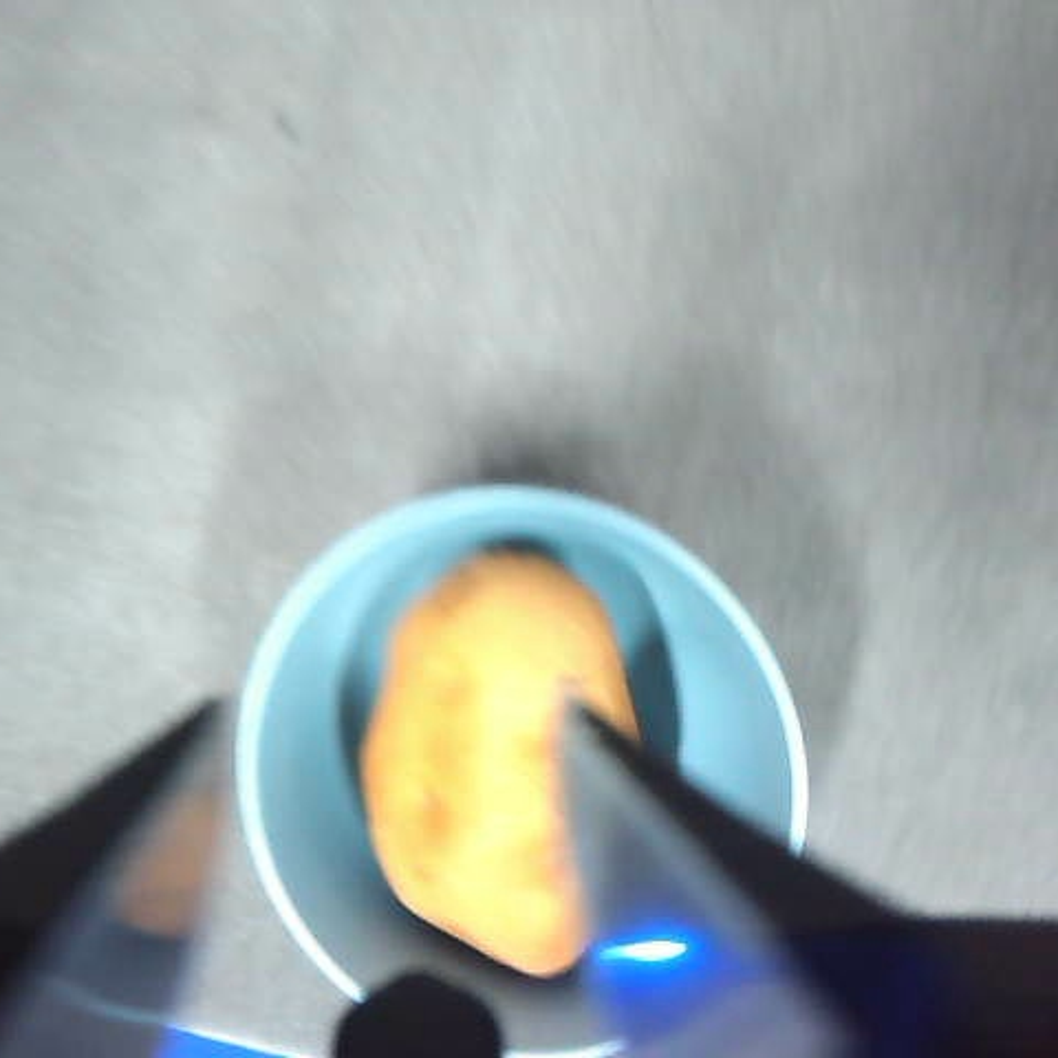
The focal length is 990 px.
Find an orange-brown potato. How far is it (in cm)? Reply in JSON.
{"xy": [508, 640], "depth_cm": 21.2}
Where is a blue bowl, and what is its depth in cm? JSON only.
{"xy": [713, 704], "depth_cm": 22.7}
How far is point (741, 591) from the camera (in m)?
0.257
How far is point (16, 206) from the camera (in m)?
0.298
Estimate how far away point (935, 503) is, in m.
0.247
